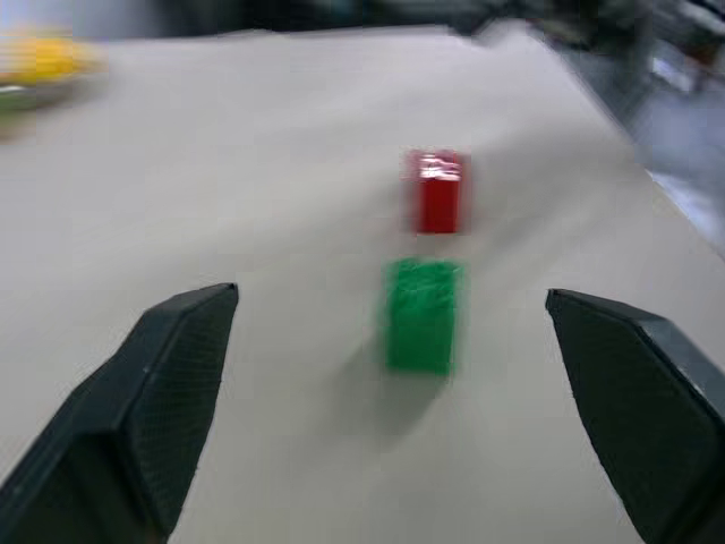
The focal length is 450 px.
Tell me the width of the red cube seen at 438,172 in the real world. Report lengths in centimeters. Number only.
2.7

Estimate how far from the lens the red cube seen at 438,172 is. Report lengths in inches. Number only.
9.6

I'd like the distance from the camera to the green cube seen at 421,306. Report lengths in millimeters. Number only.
165

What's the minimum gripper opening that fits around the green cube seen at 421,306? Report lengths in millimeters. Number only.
26

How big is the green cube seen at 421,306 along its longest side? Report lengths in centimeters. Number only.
4.4

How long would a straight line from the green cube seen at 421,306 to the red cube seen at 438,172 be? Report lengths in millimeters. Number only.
104

